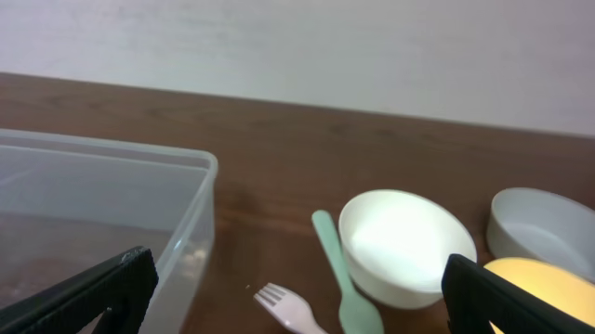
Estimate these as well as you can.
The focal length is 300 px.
Prompt: End effector frame, image vertical: up or down toward the mint spoon?
Response: The answer is down.

Prompt: Determine the axial distance between the fingertips and the mint spoon.
Response: Still 3.9in.

Prompt: Relative to the gripper, how far over to the left or right is the mint spoon?
Response: Just about 2.1in right.

